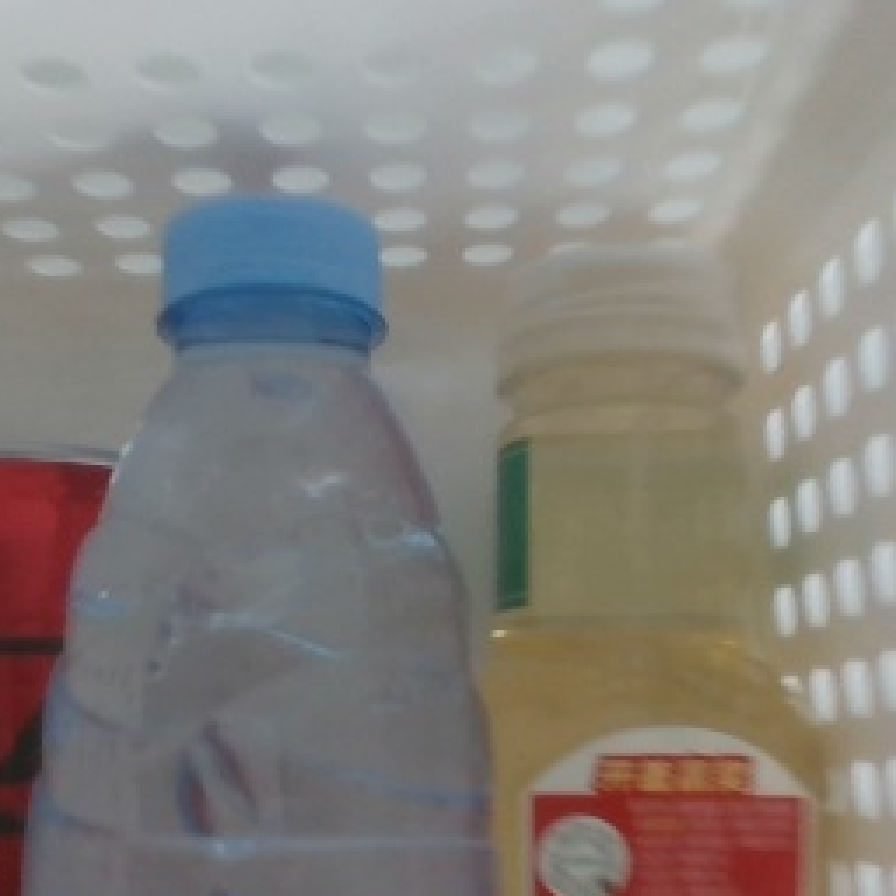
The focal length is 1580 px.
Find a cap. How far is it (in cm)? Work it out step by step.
Pixel: (638, 299)
Endpoints: (504, 316), (734, 309)
Apparent size = √((734 - 504)² + (316 - 309)²) = 230 px
Real size ≈ 3.8 cm
Distance = focal length × real size / apparent size = 1580 × 3.8 / 230 = 26.1 cm
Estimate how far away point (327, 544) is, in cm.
21.0
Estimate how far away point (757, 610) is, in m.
0.253
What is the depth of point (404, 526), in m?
0.219
